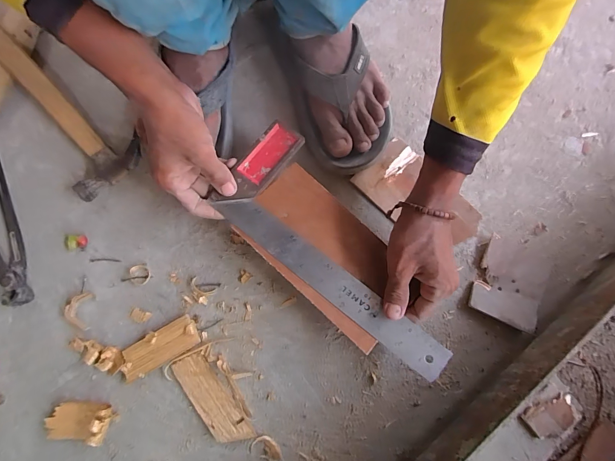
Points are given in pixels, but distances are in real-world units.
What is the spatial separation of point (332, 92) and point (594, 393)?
413 millimetres

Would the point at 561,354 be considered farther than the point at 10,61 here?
No

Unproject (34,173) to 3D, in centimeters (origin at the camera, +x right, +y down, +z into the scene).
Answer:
(-34.0, -7.1, 41.3)

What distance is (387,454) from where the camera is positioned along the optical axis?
1.138ft

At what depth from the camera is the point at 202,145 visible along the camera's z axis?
311 millimetres

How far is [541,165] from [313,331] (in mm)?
353

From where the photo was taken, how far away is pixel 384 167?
0.412m

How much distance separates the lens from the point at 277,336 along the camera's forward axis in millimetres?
372

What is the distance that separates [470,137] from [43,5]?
35.5 cm

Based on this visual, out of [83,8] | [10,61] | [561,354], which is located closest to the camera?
[83,8]

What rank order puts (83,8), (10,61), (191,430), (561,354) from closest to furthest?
(83,8)
(561,354)
(191,430)
(10,61)

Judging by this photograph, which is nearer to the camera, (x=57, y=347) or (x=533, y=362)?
(x=533, y=362)

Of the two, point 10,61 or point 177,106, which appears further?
point 10,61

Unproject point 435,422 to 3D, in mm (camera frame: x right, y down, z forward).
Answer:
(138, 206, 353)

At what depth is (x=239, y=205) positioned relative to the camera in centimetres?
35.7

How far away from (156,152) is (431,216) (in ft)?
0.850

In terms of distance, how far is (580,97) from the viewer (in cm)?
43.8

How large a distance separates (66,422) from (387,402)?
0.336 meters

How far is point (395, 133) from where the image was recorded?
1.395 ft

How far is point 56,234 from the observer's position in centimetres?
39.8

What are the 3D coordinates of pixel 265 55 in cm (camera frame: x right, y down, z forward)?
(-5.8, -24.0, 45.5)

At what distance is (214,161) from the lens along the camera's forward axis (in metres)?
0.329

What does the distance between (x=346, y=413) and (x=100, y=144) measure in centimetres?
42.1
